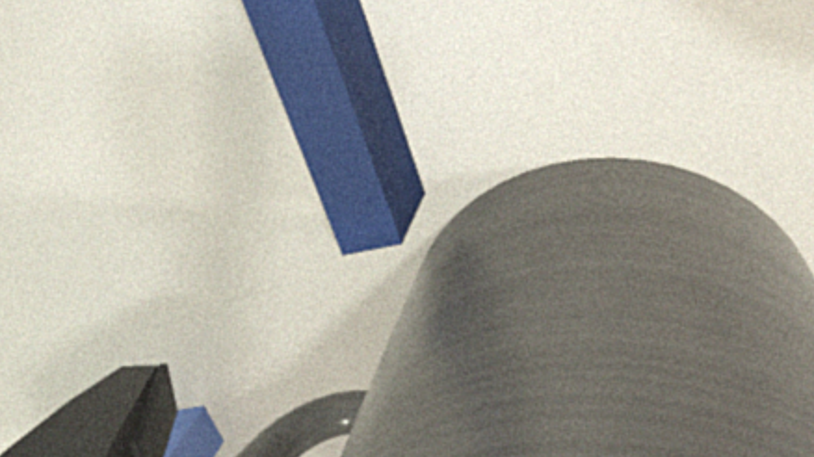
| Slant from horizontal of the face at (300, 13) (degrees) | 0 |
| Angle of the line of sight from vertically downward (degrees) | 30 |
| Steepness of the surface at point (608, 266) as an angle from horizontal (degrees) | 90 |
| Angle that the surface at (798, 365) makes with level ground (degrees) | 89 |
